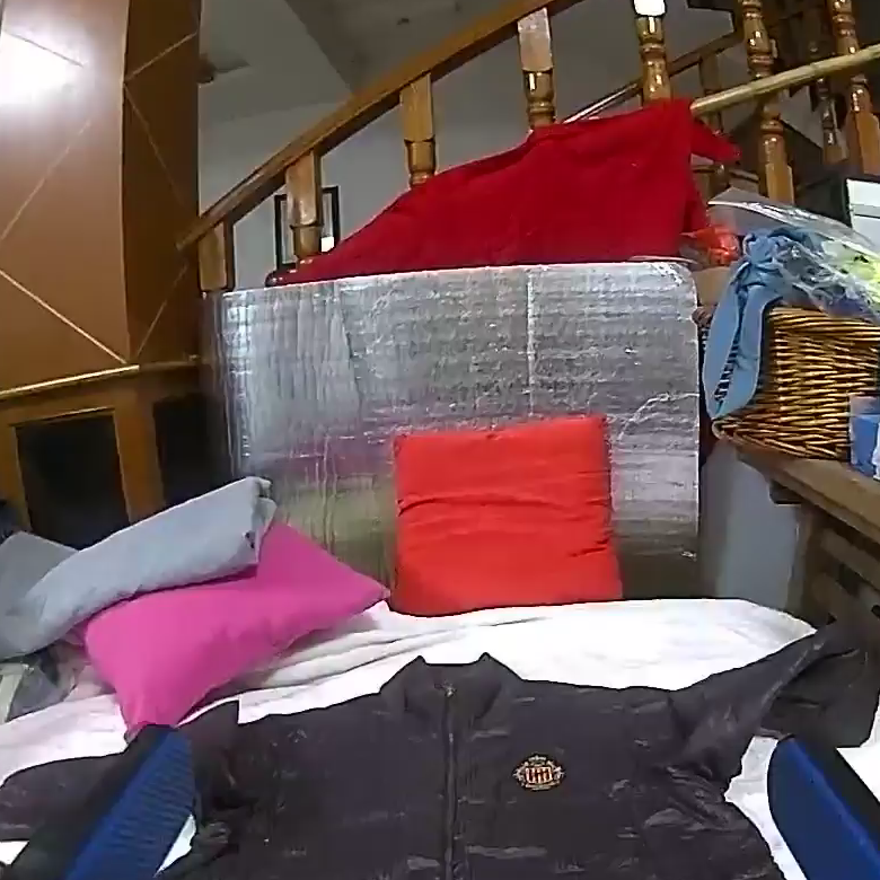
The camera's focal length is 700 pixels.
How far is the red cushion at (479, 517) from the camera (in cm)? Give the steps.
Real size ≈ 39.6 cm
Edge pixels: (397, 525), (611, 506)
Size in pixels = √((611 − 397)² + (525 − 506)²) = 215 px
Depth = focal length × real size ÷ size in pixels = 700 × 39.6 ÷ 215 = 128.9 cm
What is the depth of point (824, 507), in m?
0.900
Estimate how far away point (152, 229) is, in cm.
121.6
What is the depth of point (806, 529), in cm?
133.3
